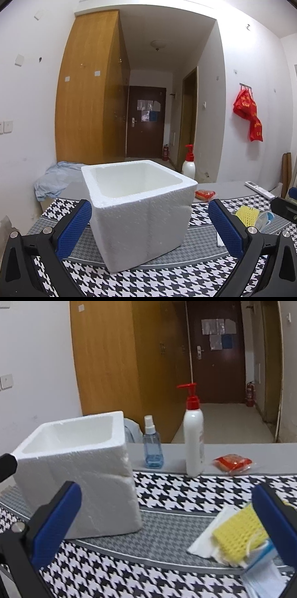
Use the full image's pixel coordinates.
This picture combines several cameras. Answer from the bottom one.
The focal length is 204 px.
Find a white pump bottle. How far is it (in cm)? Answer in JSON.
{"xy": [193, 442], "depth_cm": 41.4}
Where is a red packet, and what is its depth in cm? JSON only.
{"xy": [233, 464], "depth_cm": 43.1}
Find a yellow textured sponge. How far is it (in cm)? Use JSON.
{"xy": [241, 533], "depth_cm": 23.6}
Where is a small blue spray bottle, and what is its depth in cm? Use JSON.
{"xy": [152, 448], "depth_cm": 48.4}
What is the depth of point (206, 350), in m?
3.639
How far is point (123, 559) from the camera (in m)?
0.246
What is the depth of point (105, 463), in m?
0.251
